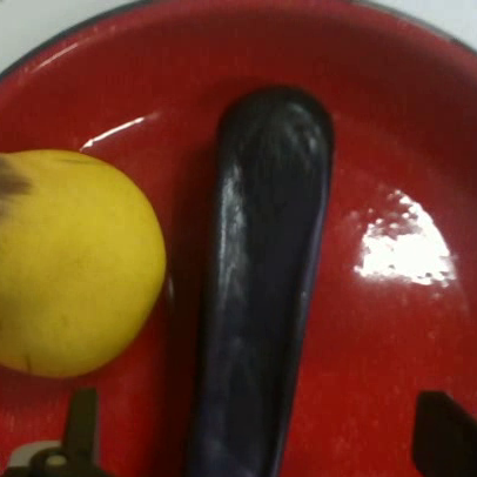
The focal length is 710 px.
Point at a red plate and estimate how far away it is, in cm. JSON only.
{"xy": [132, 88], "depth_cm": 25.9}
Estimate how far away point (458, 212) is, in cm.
24.7
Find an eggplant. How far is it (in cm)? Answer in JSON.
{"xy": [276, 132], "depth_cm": 22.2}
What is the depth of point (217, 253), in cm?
22.2
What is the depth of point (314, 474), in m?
0.243
